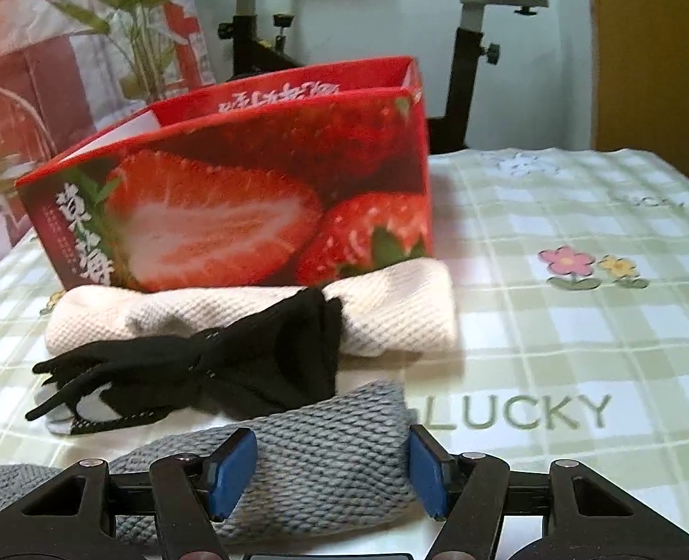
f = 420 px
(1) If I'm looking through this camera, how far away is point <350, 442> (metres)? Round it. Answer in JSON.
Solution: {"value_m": 0.13}
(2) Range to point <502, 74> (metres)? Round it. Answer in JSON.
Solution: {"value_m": 1.12}
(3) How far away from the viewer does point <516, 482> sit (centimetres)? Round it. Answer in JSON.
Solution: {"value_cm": 8}
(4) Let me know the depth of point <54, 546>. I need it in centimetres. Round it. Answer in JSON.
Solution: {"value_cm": 5}
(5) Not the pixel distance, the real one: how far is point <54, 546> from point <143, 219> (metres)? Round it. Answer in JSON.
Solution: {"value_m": 0.25}
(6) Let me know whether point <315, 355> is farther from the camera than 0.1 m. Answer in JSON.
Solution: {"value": true}
